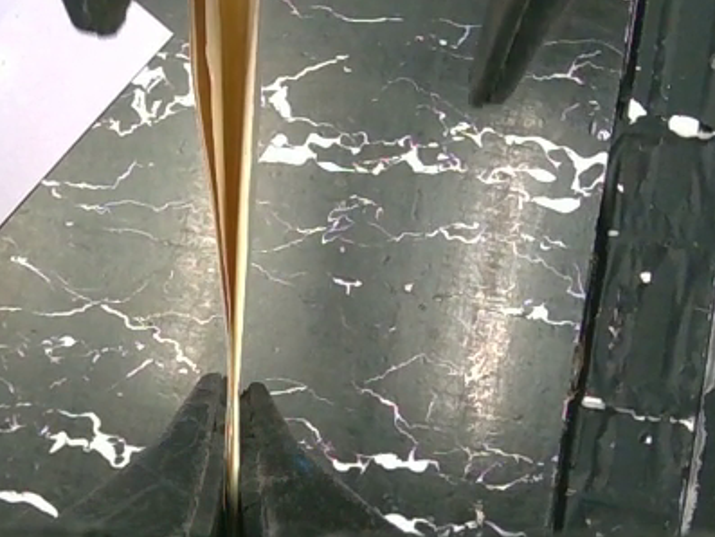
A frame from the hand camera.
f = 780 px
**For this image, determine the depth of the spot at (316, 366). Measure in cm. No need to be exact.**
44

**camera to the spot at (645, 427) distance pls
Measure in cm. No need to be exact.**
45

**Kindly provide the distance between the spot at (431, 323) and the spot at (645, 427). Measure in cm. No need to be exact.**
13

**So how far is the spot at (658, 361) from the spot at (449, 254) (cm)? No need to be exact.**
13

